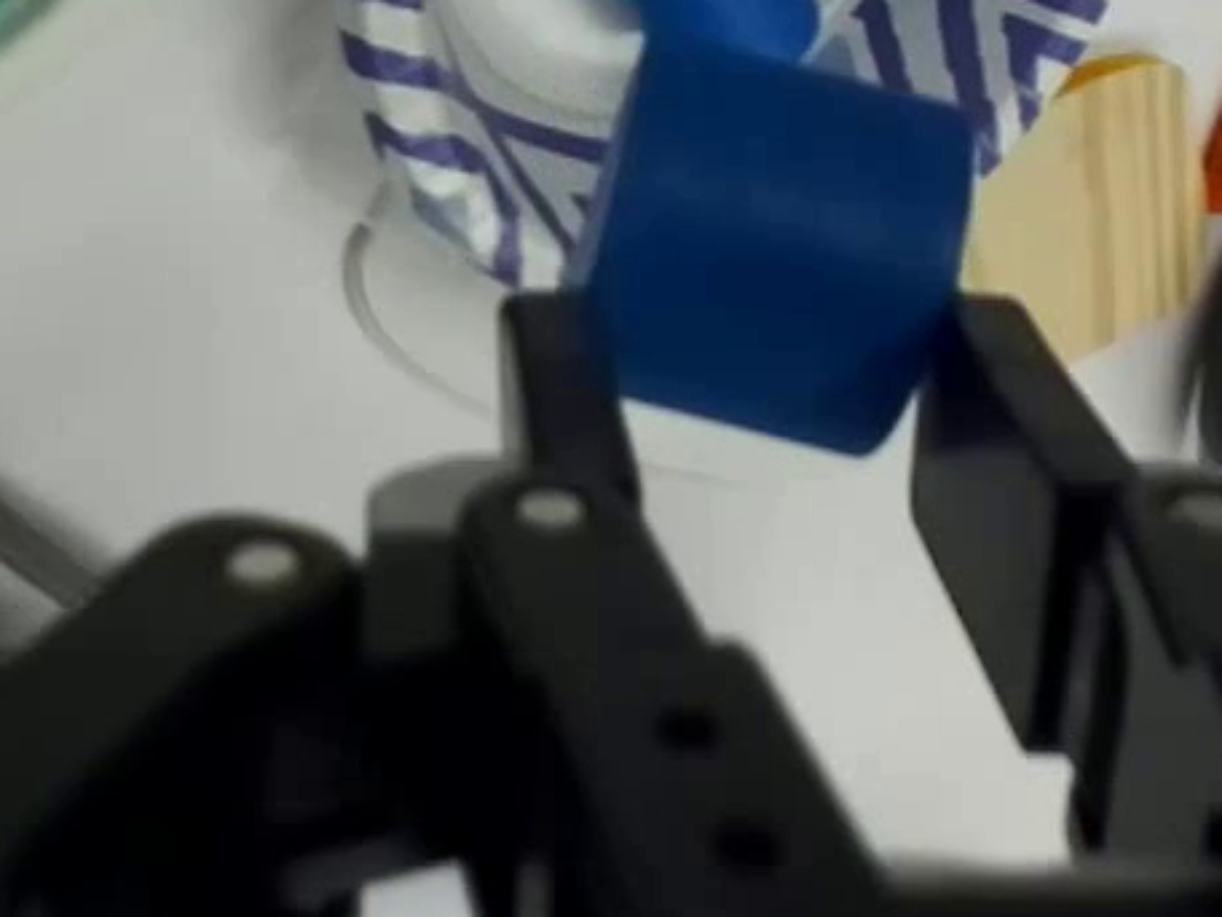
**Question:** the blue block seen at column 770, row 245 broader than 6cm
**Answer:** No

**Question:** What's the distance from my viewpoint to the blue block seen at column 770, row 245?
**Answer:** About 16.6cm

